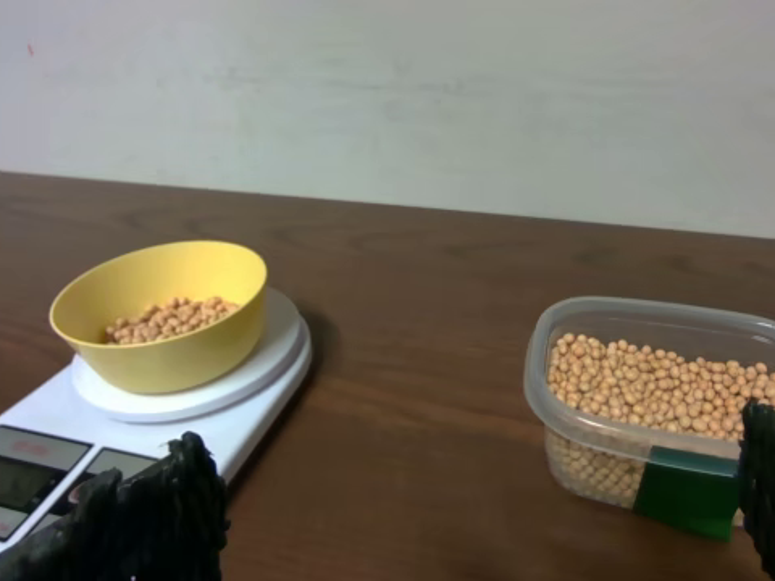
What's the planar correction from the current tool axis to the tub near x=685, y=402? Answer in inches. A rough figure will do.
5 right, 4 down
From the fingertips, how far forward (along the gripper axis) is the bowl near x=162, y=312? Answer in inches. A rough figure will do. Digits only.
9
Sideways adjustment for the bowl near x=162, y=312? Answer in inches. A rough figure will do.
8 left
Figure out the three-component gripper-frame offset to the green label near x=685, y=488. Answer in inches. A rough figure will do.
4 right, 5 down, 5 forward
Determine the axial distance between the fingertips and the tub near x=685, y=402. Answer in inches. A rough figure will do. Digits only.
6
